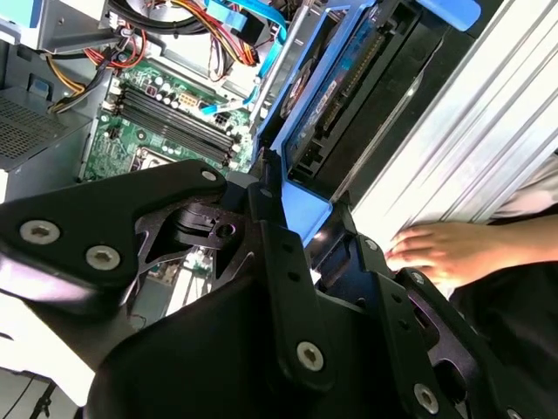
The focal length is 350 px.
### What's the z-distance of the disk near <327, 96> from the camera in cm? Roughly is fine.
~14 centimeters

### Find the depth of point <229, 182>. Use cm. Roughly is fine.
~12 centimeters

### depth of point <45, 174>
Use cm. Roughly is fine.
~35 centimeters

